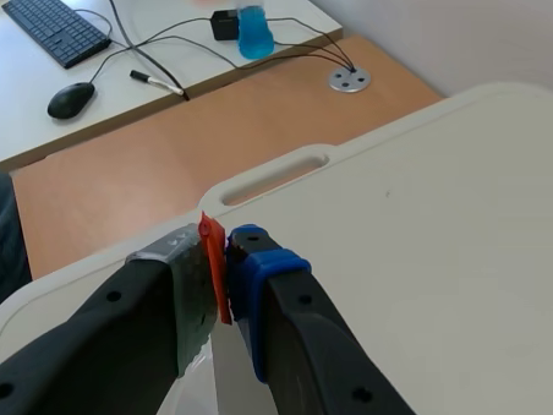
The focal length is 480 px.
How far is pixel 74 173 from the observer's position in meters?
0.781

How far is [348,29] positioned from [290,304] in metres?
0.972

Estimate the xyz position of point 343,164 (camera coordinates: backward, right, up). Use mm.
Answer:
(-425, 58, 37)

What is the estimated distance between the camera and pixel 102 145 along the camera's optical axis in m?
0.820

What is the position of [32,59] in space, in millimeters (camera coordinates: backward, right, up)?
(-1013, -516, 313)

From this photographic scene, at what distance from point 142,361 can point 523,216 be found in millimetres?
353

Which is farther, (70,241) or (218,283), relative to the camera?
(70,241)

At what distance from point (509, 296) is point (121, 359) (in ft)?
1.017

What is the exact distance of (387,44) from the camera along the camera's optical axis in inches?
34.79

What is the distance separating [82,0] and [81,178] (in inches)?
23.88

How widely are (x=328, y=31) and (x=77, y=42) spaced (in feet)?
1.709

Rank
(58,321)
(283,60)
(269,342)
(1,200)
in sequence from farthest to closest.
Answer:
(1,200), (283,60), (58,321), (269,342)

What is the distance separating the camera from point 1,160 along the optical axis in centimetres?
80.9

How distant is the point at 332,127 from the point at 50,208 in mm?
460

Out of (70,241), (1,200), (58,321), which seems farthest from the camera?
(1,200)

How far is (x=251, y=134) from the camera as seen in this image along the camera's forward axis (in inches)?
31.18

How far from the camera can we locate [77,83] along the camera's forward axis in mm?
902

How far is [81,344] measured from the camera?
73mm

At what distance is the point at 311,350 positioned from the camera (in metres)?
0.074

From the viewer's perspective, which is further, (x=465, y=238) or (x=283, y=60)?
(x=283, y=60)

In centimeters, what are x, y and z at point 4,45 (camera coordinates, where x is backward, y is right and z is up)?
(-106.7, -60.7, 36.0)

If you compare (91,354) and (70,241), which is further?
(70,241)

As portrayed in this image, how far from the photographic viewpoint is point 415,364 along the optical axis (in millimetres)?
304
